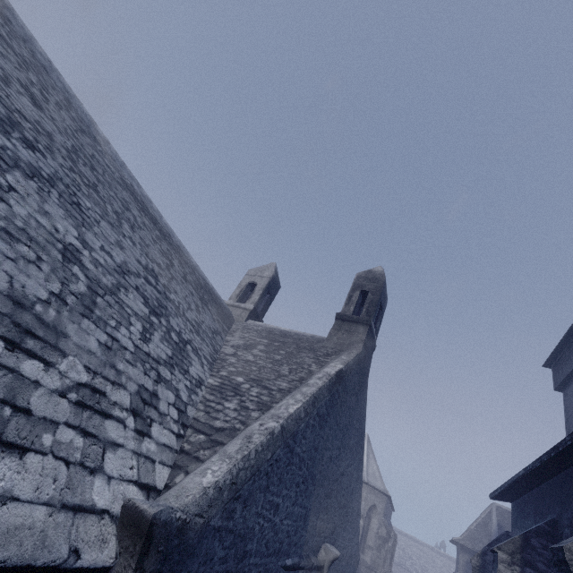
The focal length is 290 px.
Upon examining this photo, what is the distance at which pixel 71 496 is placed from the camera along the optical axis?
2332 mm

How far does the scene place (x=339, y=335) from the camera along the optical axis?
1025cm

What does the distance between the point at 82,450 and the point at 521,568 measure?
9.95 meters

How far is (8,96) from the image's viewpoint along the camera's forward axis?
433cm

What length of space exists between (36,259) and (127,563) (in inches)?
123

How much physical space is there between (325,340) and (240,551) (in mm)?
6885

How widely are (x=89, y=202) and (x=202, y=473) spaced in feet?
15.7

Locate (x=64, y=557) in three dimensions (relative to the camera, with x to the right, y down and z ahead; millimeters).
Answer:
(-1594, 1948, 2061)

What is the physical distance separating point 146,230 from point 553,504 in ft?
41.8

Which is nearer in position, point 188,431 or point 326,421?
point 188,431

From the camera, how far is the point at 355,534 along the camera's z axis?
10984 millimetres

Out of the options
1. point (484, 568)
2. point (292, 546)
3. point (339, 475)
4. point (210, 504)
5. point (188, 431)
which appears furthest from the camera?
point (484, 568)

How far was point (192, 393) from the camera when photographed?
5395mm

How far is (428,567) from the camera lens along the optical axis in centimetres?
6078

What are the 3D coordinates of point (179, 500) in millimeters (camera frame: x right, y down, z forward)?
(-1096, 2188, 2936)

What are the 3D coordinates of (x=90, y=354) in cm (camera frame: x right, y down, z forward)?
(-227, 79, 332)

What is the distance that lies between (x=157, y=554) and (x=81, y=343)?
7.27ft

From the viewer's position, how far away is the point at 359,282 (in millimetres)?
11797

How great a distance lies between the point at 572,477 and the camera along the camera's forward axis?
21.9 ft

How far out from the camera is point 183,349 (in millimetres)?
5930

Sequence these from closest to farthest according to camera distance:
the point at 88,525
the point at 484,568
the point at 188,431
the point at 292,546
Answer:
the point at 88,525
the point at 188,431
the point at 292,546
the point at 484,568

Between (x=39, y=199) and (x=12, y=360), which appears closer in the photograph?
(x=12, y=360)

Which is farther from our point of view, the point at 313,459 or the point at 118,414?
the point at 313,459
